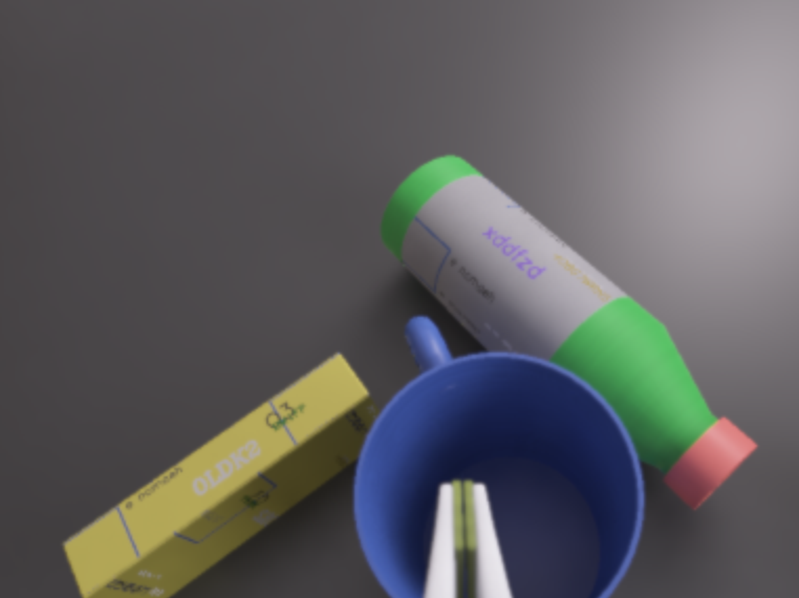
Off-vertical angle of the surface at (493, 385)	1°
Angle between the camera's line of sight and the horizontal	58°
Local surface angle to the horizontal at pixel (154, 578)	90°
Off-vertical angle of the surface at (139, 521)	90°
